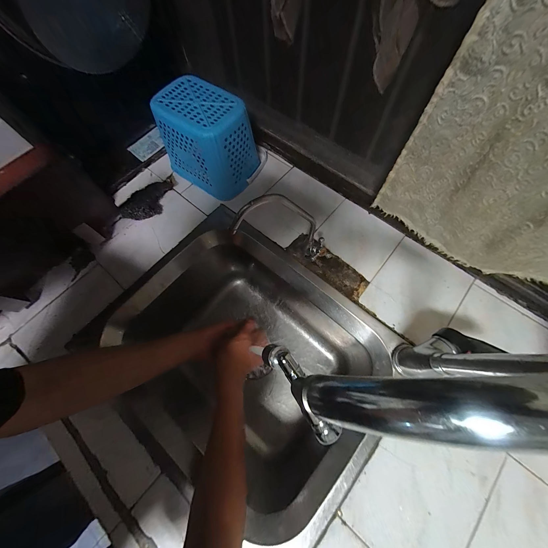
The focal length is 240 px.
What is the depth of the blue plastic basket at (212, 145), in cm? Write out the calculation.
Edge pixels: (185, 75), (230, 200)
Actual size: about 27.9 cm
Size in pixels = sqrt((230 - 185)^2 + (200 - 75)^2) = 133 px
Depth = focal length * actual size / size in pixels = 240 * 27.9 / 133 = 50.3 cm
